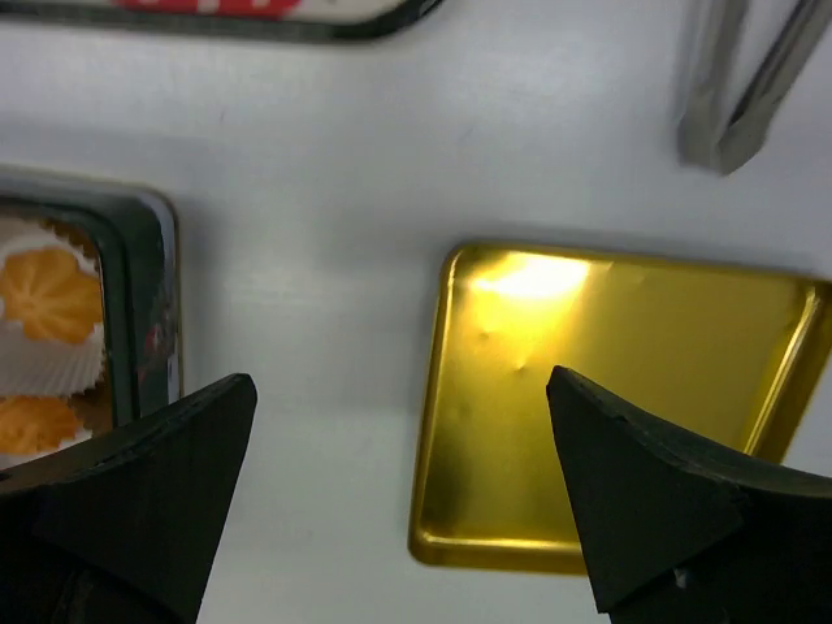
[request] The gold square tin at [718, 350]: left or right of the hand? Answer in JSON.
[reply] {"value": "right"}
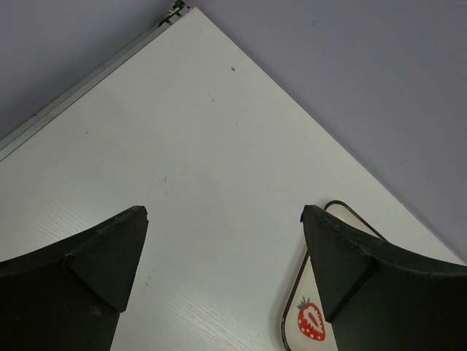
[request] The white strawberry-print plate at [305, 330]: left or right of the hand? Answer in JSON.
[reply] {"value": "right"}
